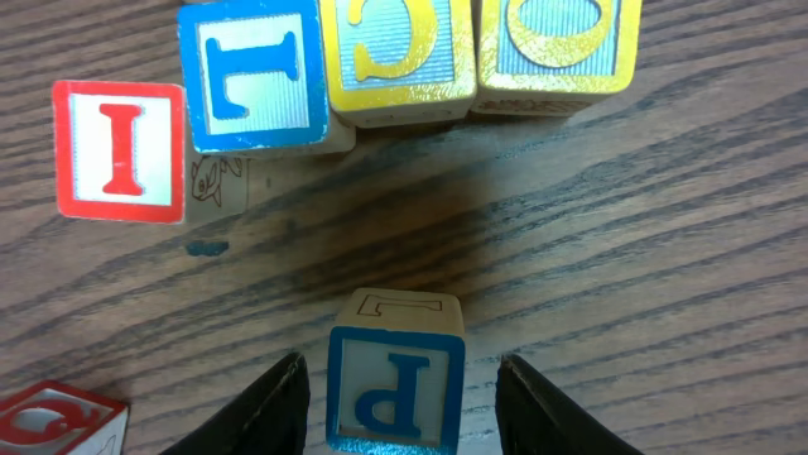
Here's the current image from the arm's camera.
(1) Relative to where the hand is now, is the red-lettered cube @ column 59, row 418 left or right?
Solution: left
(2) What is the projected distance from the fingertips to the red-lettered cube @ column 59, row 418 along the approach direction?
Solution: 10 millimetres
(3) Where is the red-lettered cube @ column 59, row 418 vertically relative to where my hand is pointing, in the wrist camera image?
Solution: 27 millimetres down
